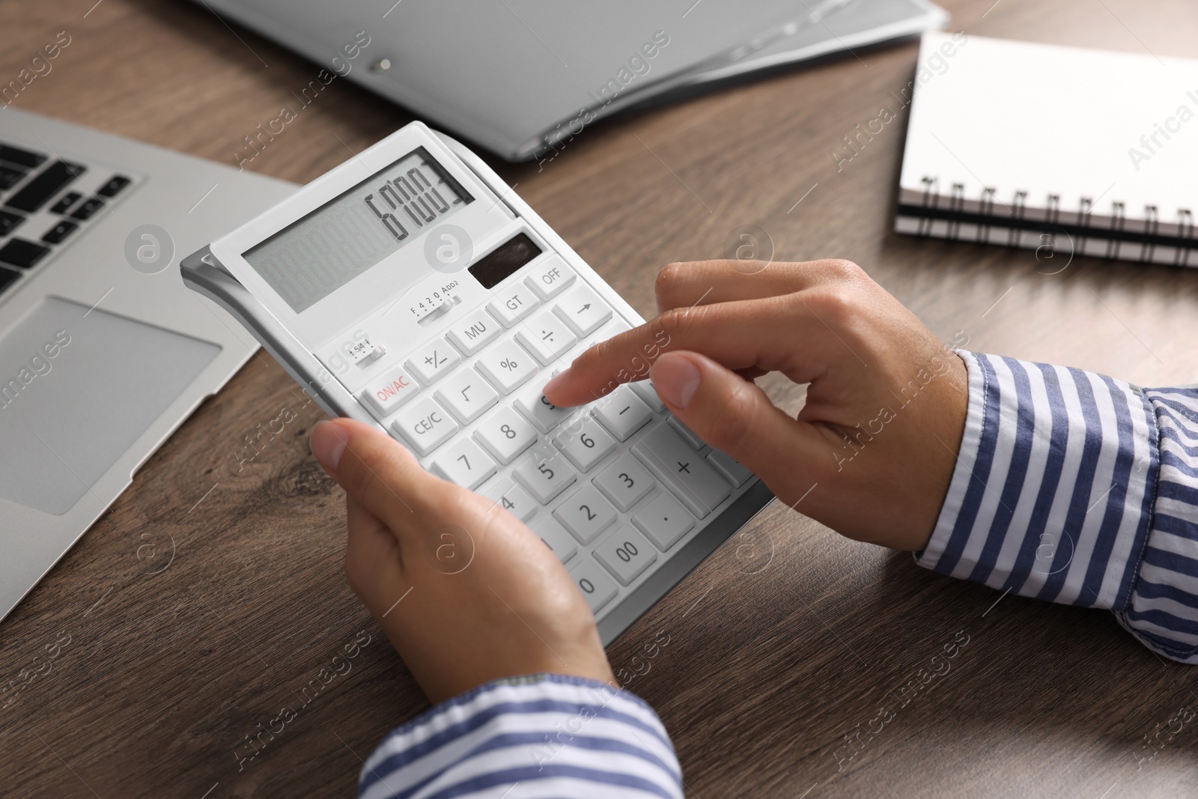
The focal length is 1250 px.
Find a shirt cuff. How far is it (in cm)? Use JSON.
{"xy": [1048, 484], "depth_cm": 41.4}
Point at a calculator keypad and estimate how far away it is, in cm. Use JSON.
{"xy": [548, 448], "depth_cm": 41.4}
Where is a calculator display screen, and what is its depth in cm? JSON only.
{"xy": [359, 229], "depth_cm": 43.7}
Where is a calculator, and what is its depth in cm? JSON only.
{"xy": [478, 362], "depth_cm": 42.5}
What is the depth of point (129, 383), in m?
0.474
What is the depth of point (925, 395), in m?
0.414
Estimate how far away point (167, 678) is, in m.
0.405
